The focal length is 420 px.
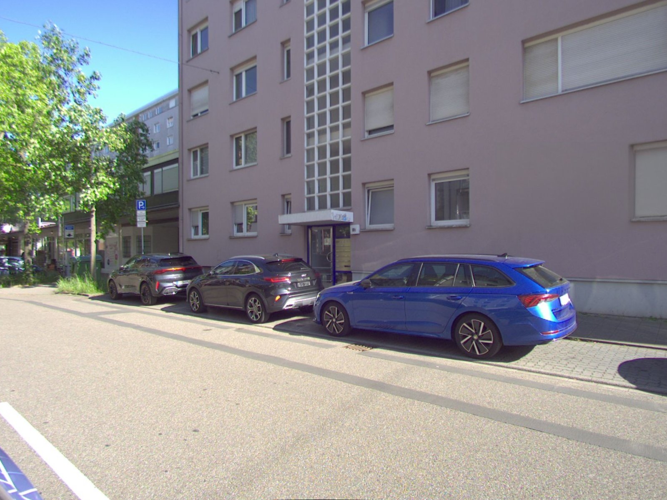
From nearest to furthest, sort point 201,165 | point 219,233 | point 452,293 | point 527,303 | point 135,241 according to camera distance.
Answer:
point 527,303 → point 452,293 → point 219,233 → point 201,165 → point 135,241

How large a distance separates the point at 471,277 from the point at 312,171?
967 centimetres

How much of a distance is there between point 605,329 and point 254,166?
1272 cm

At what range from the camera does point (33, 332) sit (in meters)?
8.43

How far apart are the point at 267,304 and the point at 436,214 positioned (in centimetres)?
538

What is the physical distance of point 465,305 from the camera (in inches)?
242

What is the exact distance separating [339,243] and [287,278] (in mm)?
4616

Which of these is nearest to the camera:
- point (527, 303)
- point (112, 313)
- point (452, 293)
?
point (527, 303)

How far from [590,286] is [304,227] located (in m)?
8.61

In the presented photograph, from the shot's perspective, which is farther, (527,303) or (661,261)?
(661,261)

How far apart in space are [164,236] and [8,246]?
35.4 meters

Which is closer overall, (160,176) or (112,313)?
(112,313)

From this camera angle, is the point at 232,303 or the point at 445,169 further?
the point at 445,169

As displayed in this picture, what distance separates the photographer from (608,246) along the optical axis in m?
8.71

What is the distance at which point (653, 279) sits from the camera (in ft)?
27.1

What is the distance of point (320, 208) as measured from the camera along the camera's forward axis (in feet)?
49.1

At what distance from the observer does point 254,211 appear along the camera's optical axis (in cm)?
1905

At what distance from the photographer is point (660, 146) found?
8.33m

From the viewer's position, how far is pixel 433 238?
1126 centimetres

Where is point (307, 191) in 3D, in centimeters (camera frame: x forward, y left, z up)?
(1471, 92, 201)

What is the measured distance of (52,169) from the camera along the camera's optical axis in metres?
16.9

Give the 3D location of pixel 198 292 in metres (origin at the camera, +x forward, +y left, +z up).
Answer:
(11.02, 3.61, -1.10)

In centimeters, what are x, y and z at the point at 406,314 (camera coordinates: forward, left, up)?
(676, -118, -101)
